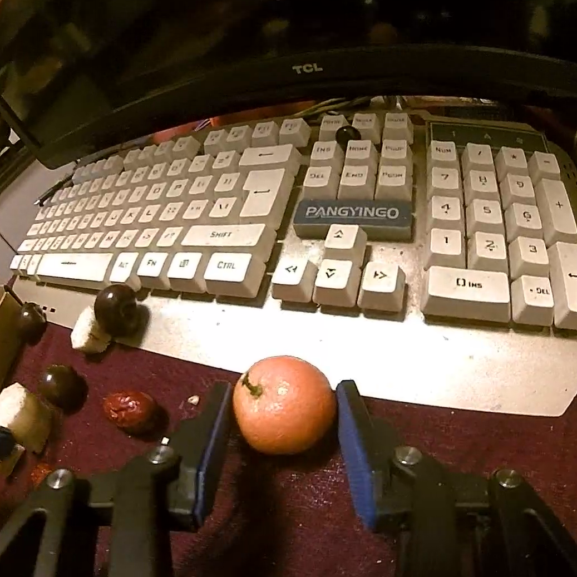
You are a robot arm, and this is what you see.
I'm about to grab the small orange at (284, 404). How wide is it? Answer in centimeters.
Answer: about 3.3 centimeters
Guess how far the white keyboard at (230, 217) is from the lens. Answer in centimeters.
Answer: about 17.2 centimeters
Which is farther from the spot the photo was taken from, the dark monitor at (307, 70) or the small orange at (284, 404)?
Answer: the dark monitor
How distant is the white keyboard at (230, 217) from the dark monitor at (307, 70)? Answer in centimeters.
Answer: about 11.1 centimeters
